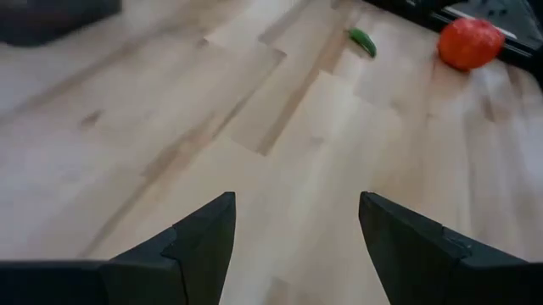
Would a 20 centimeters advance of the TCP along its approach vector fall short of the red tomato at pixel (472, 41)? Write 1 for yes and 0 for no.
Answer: 1
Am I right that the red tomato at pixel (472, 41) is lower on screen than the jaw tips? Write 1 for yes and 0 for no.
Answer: 0
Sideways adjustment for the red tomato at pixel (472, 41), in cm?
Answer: right: 26.2 centimeters
